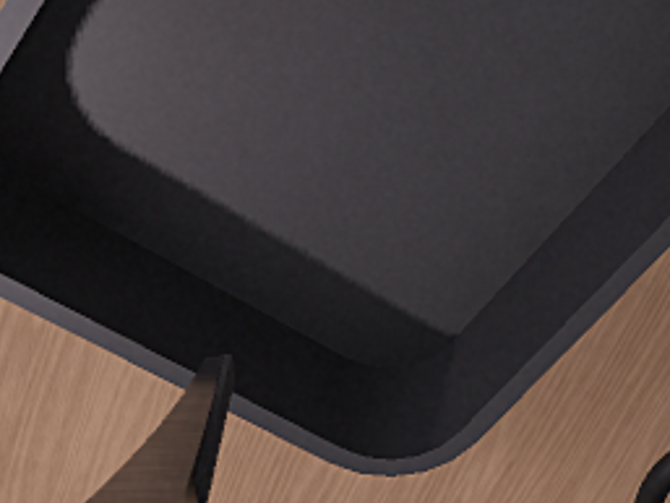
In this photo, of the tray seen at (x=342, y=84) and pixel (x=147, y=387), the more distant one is pixel (x=147, y=387).
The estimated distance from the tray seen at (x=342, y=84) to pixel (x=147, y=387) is 13.6 cm.
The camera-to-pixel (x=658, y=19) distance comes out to 30.0 cm.
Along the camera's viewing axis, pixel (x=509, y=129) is 32.1 cm out.
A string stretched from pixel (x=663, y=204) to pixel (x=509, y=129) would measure 5.5 cm.
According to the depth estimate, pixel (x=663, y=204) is 29.1 cm from the camera.
